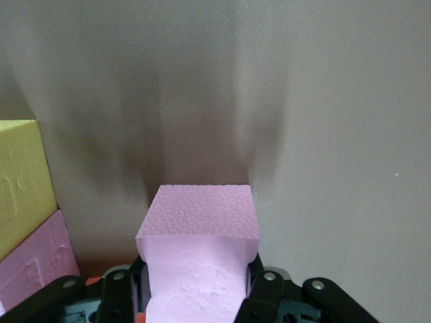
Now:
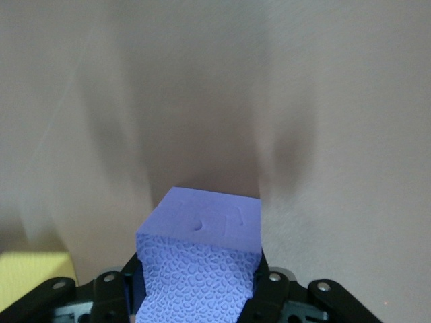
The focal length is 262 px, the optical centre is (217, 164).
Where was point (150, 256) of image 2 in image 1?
moved
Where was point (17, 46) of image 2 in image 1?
out of view
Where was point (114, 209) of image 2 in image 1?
[102, 54]
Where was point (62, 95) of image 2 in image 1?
out of view
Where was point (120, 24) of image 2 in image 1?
out of view
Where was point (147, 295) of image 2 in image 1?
moved
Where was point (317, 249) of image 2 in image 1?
[339, 111]
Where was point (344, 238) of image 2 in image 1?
[368, 97]
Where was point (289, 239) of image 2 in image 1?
[310, 97]
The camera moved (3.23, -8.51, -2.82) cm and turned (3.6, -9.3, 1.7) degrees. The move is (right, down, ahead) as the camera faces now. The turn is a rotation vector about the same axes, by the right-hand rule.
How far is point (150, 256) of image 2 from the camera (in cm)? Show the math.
Match in image 1: it moved, so can't triangulate
Depth ≈ 12.8 cm
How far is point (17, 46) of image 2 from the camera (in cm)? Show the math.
Match in image 1: out of view, so can't triangulate
Depth ≈ 16.6 cm
